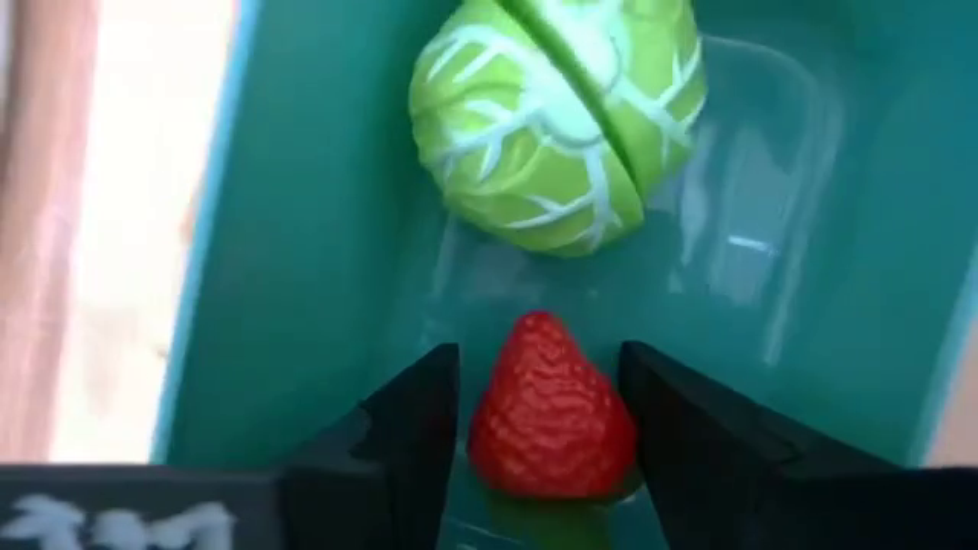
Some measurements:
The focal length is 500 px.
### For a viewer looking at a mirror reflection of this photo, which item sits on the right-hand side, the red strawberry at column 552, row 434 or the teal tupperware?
the red strawberry

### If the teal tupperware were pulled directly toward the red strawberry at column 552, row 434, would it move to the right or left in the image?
left

